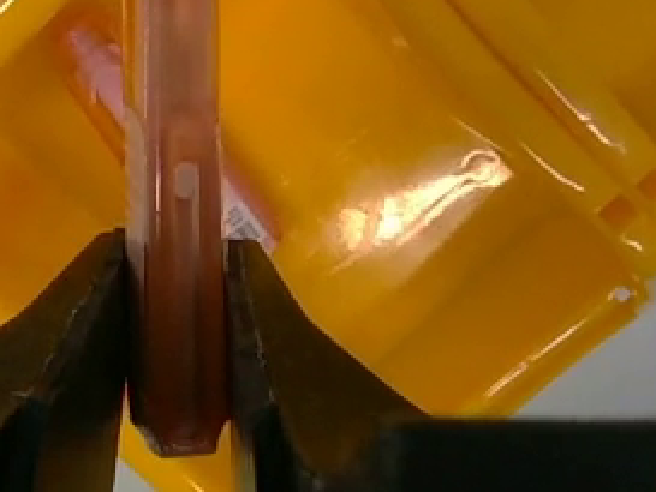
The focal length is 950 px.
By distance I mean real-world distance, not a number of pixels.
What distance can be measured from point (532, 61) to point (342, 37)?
80 mm

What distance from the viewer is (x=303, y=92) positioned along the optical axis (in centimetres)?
26.3

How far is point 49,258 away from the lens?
0.226 meters

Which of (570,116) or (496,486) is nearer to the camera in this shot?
(496,486)

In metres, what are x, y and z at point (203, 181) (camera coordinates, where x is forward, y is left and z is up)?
(0.128, 0.017, 0.009)

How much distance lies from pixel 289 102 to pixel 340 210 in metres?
0.036

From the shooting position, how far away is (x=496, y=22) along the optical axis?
0.186 metres

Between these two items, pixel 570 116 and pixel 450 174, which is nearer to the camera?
pixel 570 116

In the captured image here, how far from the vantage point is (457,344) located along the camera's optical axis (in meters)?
0.277

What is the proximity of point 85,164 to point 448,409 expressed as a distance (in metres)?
0.120

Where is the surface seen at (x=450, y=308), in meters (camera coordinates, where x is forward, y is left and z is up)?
(0.285, -0.035, -0.017)

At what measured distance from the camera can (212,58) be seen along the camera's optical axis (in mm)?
127

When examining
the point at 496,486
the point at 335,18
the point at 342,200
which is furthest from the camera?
the point at 342,200

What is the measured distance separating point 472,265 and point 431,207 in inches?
0.85

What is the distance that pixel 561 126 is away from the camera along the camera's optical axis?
196 millimetres

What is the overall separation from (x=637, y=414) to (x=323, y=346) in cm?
24.5

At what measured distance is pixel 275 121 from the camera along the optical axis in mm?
265

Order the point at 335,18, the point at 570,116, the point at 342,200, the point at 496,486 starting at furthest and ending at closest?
the point at 342,200
the point at 335,18
the point at 570,116
the point at 496,486

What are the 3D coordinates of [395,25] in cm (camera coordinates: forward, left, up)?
(18.5, -1.3, 4.4)

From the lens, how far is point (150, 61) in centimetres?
12.4

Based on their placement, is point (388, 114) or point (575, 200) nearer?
point (575, 200)

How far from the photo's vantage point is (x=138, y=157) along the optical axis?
5.04 inches

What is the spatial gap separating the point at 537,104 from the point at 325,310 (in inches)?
4.49
